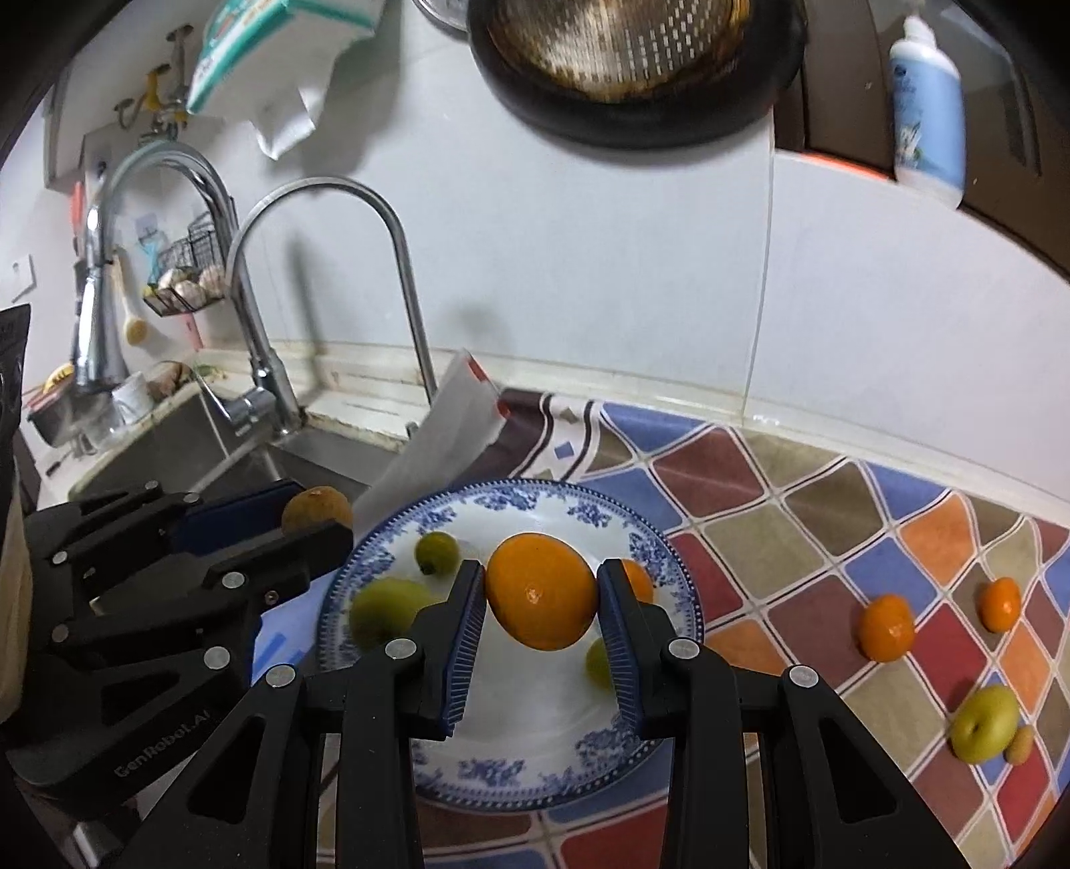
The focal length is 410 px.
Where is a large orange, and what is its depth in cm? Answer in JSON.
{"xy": [540, 592], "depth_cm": 11.1}
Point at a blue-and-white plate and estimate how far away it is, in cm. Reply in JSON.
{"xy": [606, 756], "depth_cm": 14.9}
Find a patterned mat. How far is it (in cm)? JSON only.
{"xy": [803, 507], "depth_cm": 26.7}
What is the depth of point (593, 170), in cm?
23.8
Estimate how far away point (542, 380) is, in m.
0.359
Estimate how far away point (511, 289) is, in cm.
32.7
